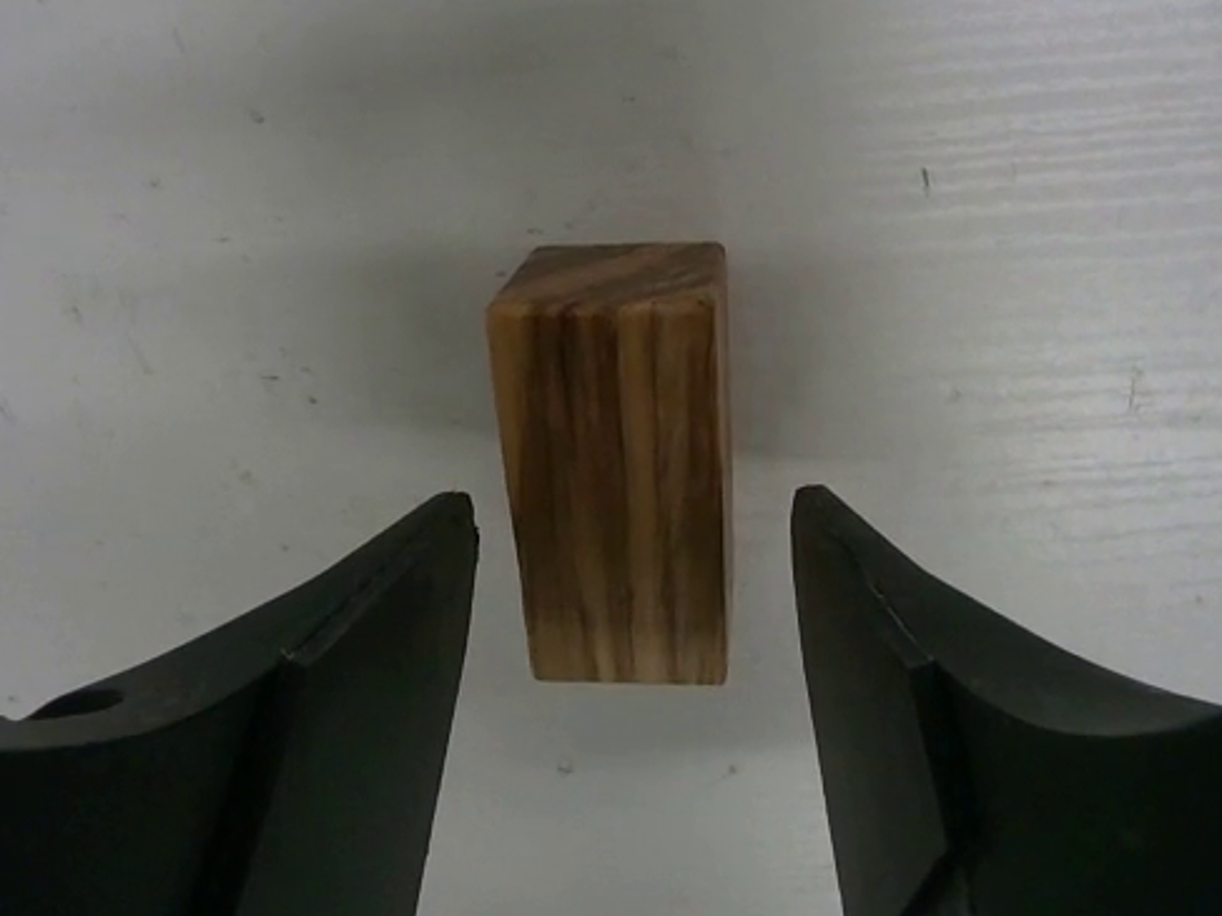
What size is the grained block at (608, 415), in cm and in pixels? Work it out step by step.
True span: about 6.4 cm
Edges: (606, 247), (612, 681)
Span in the image = sqrt((612 - 606)^2 + (681 - 247)^2) = 434 px
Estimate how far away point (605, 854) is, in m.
0.203
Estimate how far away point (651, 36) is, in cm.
13.8
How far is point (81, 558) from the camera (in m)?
0.186
